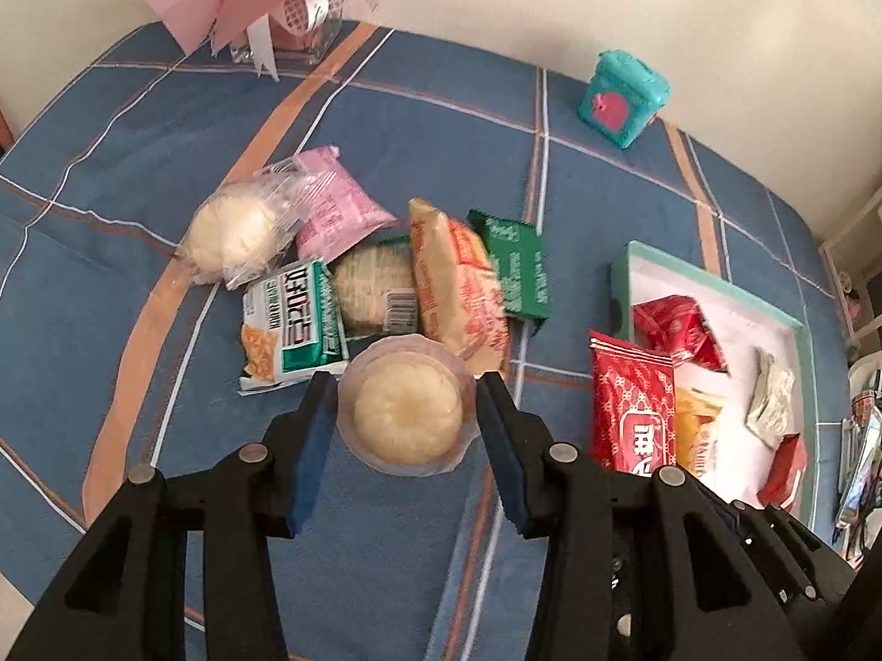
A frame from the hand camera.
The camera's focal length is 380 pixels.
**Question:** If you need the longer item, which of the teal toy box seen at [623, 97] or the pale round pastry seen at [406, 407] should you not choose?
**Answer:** the pale round pastry

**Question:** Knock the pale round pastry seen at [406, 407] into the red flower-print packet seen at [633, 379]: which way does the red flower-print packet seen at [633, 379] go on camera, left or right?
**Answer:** right

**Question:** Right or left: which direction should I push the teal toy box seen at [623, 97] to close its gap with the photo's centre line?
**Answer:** left

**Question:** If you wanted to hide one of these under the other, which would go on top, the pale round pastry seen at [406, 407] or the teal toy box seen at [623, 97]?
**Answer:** the teal toy box

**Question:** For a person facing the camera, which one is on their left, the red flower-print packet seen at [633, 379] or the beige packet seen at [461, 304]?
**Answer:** the red flower-print packet

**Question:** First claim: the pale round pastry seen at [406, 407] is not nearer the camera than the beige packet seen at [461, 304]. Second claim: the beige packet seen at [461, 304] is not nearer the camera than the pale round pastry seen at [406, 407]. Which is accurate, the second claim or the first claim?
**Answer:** the second claim

